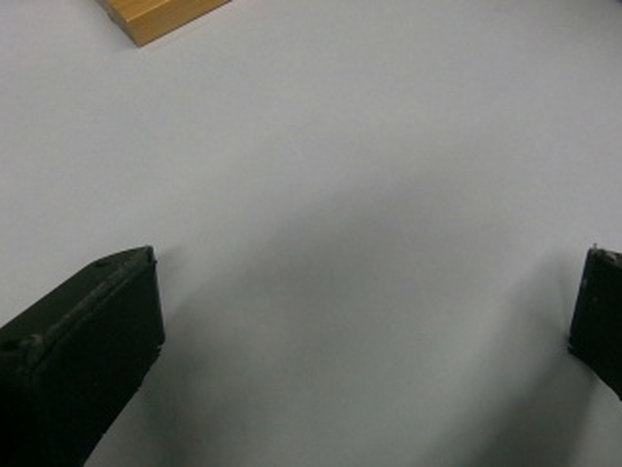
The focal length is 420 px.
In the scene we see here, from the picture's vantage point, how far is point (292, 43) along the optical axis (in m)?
0.15

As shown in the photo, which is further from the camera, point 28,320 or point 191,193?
point 191,193

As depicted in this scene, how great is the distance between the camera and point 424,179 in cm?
12.2

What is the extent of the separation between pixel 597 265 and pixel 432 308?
1.55 inches

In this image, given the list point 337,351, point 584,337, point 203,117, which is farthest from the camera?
point 203,117

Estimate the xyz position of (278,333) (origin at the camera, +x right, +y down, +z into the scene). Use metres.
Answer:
(-0.008, 0.025, 0.106)

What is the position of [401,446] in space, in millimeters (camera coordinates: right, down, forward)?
(20, 47, 93)

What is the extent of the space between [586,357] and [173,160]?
118 millimetres

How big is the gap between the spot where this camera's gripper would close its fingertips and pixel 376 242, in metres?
0.007

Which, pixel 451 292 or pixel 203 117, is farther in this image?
pixel 203 117

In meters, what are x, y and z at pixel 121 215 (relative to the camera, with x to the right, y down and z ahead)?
(-0.047, -0.005, 0.107)

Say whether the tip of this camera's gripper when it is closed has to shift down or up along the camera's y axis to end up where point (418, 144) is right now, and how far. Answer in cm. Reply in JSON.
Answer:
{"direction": "up", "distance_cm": 3.5}

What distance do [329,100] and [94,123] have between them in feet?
0.25

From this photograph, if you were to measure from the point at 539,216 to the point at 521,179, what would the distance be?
2.3 centimetres

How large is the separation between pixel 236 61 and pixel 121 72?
39mm

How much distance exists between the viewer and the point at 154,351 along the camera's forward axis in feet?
0.29

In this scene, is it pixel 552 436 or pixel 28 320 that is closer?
pixel 28 320

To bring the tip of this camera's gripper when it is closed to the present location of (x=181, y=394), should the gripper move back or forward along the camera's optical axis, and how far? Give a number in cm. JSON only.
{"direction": "back", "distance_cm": 2.3}

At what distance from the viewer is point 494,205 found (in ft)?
0.39

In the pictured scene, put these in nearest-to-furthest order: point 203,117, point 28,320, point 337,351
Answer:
point 28,320 → point 337,351 → point 203,117

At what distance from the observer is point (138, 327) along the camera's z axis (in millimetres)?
81

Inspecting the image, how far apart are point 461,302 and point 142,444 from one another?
0.08 meters

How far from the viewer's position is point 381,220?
4.63 inches

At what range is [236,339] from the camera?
0.11m

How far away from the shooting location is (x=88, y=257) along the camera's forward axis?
0.338 feet

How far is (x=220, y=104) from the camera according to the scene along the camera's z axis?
138mm

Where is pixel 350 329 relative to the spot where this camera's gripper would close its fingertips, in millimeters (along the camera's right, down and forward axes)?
(-4, 16, -8)
